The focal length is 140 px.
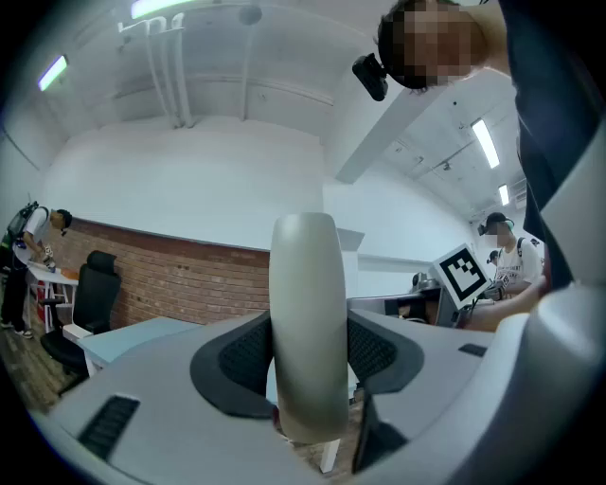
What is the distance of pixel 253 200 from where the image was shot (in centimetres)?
120.0

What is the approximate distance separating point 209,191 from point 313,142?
1.437 metres

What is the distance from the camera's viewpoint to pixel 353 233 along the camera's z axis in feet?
3.879

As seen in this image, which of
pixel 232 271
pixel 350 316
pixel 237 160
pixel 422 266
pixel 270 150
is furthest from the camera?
pixel 422 266

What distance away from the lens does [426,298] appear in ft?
0.436

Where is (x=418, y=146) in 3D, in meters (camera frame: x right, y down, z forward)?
(1.770, -1.486, 1.631)

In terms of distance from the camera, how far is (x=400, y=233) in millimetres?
1655

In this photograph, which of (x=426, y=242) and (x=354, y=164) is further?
(x=426, y=242)

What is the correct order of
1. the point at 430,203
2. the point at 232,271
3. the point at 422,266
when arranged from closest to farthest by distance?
1. the point at 232,271
2. the point at 422,266
3. the point at 430,203

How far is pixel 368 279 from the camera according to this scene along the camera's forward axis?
1.463 meters

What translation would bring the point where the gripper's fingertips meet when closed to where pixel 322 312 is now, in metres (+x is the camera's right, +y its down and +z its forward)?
(0.002, -0.013, -0.033)

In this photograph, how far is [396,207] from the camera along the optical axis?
5.875 feet

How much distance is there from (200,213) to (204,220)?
7.9 cm

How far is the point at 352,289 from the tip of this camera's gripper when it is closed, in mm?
1205

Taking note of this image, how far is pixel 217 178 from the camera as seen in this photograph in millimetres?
1144

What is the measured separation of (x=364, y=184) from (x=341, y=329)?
1.932 metres

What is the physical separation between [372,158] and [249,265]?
1401 millimetres

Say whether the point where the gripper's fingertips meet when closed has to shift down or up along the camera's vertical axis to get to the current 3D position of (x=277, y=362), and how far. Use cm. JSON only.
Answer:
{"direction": "down", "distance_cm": 2.5}

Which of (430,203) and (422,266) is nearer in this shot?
(422,266)

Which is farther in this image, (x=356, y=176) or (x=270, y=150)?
(x=270, y=150)

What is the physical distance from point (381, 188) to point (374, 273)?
46.50 inches

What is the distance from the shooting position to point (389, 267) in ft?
5.274

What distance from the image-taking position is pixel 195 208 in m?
1.013

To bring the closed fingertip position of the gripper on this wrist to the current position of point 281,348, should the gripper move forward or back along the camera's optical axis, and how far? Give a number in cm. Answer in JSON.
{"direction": "back", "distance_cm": 3.4}

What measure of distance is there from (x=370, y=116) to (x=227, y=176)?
130.2 cm

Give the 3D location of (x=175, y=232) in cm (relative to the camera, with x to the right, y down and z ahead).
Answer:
(-103.6, -7.2, 91.2)

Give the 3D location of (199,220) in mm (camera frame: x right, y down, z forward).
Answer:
(-862, -173, 1003)
